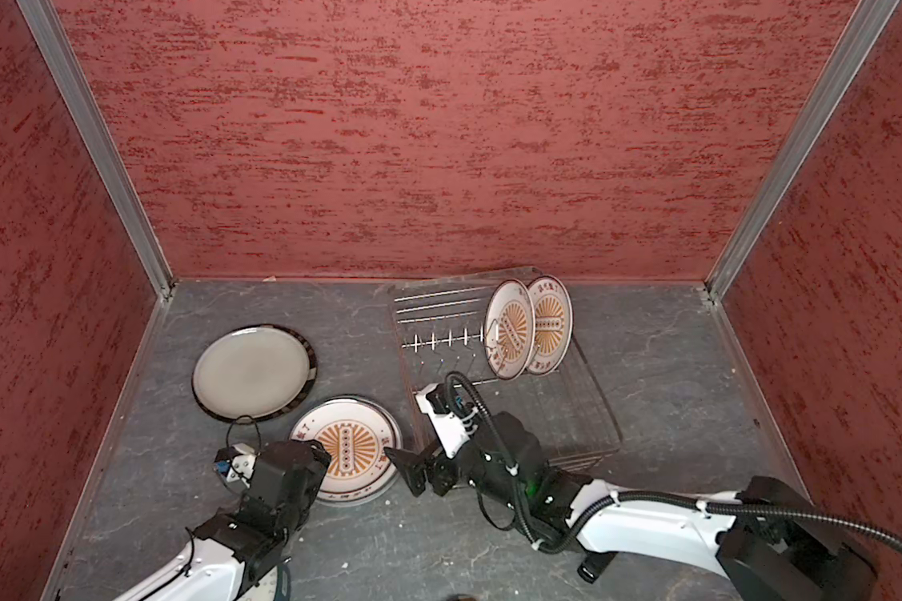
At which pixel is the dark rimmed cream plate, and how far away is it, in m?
(247, 374), 1.056 m
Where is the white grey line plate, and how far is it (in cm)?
(258, 372), 105.7 cm
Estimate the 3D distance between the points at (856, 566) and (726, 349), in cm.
77.1
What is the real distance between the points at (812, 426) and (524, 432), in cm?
64.9
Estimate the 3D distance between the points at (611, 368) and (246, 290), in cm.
76.3
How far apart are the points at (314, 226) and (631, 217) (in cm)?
63.5
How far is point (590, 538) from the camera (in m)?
0.615
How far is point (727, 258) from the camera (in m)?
1.211
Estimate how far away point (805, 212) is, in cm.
102.4
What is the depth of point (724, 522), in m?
0.493
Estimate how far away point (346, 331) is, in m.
1.163
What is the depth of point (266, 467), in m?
0.666
